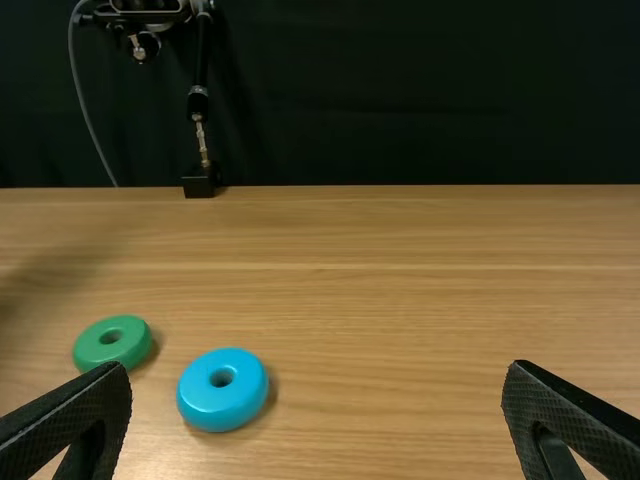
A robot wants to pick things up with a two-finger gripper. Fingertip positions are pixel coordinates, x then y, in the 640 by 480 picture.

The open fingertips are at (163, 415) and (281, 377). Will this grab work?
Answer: Yes

